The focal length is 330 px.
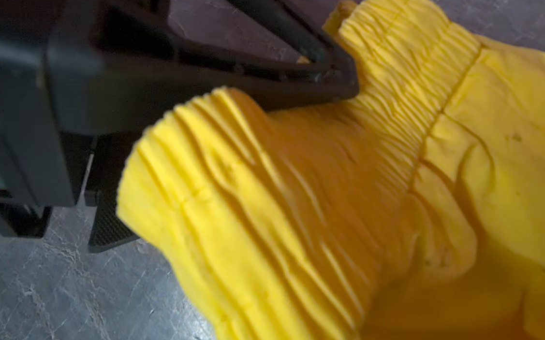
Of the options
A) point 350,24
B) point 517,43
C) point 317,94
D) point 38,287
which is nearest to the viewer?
point 317,94

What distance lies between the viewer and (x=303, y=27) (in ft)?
0.33

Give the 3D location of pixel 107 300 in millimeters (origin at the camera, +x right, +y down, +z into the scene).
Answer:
(-93, 67, 201)

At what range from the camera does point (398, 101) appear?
0.388ft

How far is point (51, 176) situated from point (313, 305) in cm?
6.6

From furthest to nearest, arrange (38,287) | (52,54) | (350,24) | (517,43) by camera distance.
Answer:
(38,287)
(517,43)
(350,24)
(52,54)

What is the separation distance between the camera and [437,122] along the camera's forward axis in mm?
129

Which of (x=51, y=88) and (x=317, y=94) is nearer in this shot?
(x=51, y=88)

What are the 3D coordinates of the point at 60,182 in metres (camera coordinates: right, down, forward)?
(-0.051, 0.002, 0.083)

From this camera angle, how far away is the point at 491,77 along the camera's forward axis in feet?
0.46

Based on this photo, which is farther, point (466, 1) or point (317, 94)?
point (466, 1)

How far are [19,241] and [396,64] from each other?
246 millimetres

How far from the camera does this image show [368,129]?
0.369ft

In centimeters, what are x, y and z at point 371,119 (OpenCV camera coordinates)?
(3.5, -1.7, 11.3)

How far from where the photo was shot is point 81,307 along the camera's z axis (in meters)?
0.20

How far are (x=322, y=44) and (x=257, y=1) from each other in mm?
24

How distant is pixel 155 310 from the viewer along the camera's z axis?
19.2cm

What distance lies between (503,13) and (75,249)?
0.29 m

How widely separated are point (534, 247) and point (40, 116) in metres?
0.17

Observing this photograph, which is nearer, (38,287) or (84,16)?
(84,16)

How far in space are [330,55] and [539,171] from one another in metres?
0.10

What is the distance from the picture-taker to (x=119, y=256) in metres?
0.20

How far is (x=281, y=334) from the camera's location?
6.7 centimetres
